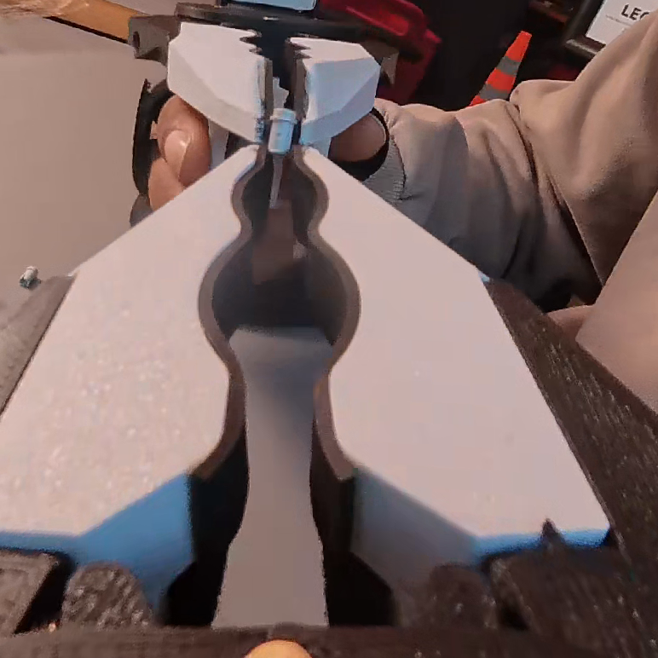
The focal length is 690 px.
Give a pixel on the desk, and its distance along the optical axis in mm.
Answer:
[41, 106], 449 mm

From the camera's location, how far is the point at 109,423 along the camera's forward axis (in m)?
0.076

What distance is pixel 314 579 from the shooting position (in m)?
0.246

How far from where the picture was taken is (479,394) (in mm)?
83

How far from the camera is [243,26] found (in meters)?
0.228

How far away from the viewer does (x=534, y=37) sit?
278.7 centimetres

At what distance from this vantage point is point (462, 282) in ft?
0.321

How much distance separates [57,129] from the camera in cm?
42.9
